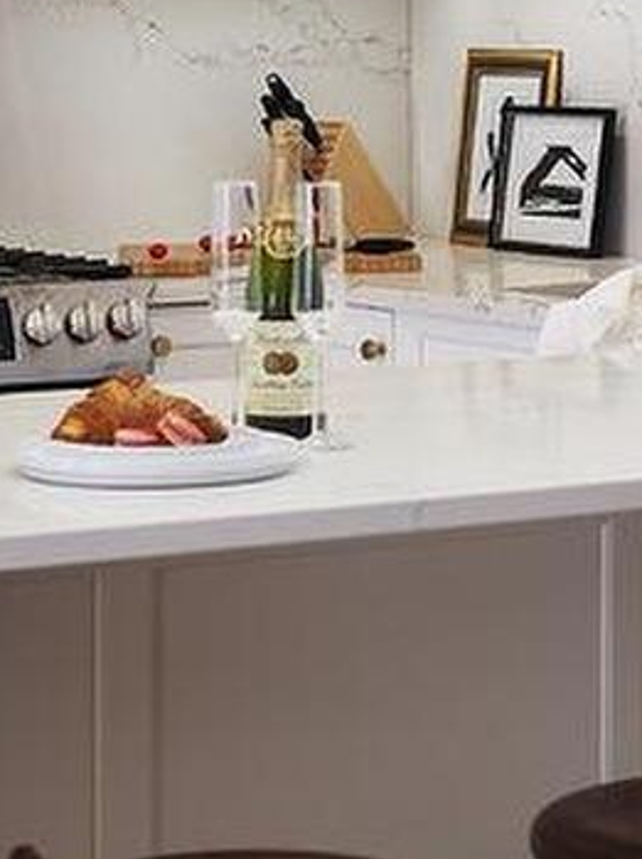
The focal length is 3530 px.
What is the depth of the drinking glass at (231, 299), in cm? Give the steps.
Opposite edges: (246, 178), (234, 419)
Actual span ≈ 24.2 cm
Span in the image = √((246 - 234)² + (419 - 178)²) = 241 px
Depth = focal length · actual span / span in the image = 3530 · 24.2 / 241 = 354.5 cm
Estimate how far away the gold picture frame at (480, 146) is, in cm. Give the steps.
Opposite edges: (497, 48), (482, 245)
Actual span ≈ 36.5 cm
Span in the image = √((497 - 482)² + (245 - 48)²) = 198 px
Depth = focal length · actual span / span in the image = 3530 · 36.5 / 198 = 650.7 cm
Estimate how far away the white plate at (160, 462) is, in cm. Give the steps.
Opposite edges: (16, 471), (302, 453)
Actual span ≈ 26.3 cm
Span in the image = √((302 - 16)² + (471 - 453)²) = 287 px
Depth = focal length · actual span / span in the image = 3530 · 26.3 / 287 = 323.5 cm
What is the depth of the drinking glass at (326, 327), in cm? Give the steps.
Opposite edges: (325, 177), (325, 446)
Actual span ≈ 26.8 cm
Span in the image = 446 - 177 = 269 px
Depth = focal length · actual span / span in the image = 3530 · 26.8 / 269 = 351.7 cm
